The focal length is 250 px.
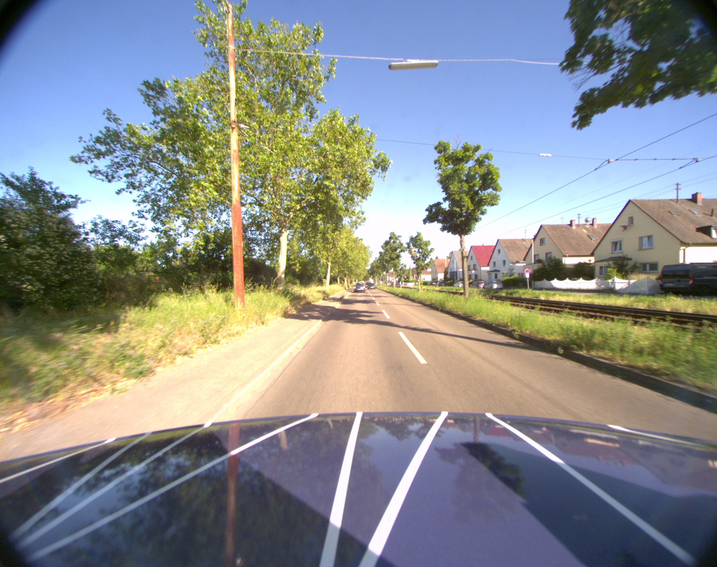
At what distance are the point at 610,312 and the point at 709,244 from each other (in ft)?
83.2

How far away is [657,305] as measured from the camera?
1152cm

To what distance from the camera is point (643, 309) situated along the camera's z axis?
11784mm

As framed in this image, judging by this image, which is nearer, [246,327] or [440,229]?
[246,327]

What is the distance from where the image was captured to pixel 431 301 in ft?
49.3

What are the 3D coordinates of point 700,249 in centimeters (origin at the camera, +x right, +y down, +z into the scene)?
(3276, -358, 2422)

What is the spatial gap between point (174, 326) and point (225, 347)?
1.20 metres

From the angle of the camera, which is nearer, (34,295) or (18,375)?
(18,375)

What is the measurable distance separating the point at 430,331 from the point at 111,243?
14696 mm

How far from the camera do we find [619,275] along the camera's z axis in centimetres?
2466

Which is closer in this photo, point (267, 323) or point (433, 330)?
point (433, 330)

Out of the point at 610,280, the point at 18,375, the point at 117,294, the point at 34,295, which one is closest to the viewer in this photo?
the point at 18,375

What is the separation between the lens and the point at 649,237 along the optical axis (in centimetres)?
2701

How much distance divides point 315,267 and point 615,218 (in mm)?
40610

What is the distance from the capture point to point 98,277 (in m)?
9.53

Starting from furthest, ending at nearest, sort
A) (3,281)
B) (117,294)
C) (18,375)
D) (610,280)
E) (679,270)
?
(610,280), (679,270), (117,294), (3,281), (18,375)

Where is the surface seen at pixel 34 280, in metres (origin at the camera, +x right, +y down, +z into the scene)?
(-10.11, -0.19, 7.81)

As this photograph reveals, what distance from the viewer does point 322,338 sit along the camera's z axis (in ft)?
25.0

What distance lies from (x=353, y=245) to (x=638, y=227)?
31.8 m

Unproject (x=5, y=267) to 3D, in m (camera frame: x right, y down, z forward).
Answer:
(-9.90, -0.54, 7.03)

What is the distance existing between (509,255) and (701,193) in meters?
25.6

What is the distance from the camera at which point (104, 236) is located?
11.3 meters

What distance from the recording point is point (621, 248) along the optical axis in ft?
96.5
